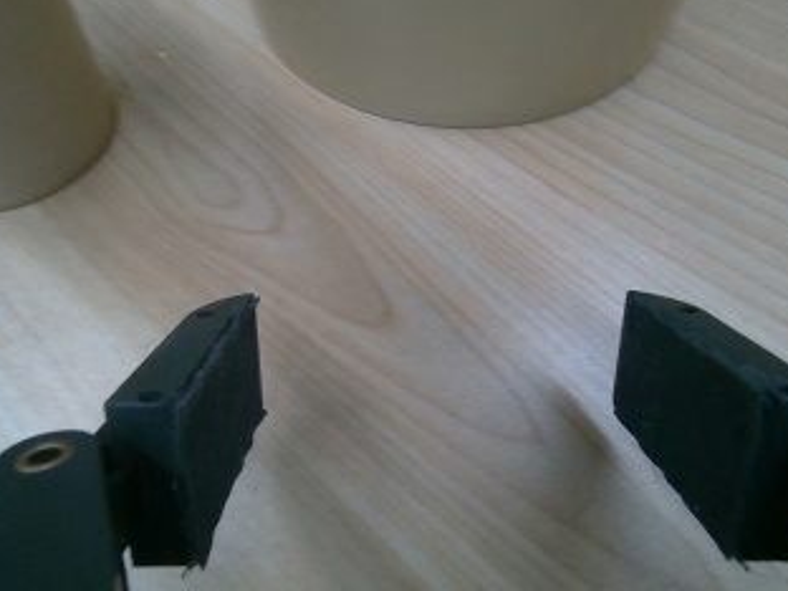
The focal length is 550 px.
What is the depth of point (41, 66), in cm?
12.1
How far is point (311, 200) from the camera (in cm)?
13.7
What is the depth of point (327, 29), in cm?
13.3
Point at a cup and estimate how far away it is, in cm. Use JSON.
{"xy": [440, 54], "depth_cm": 12.7}
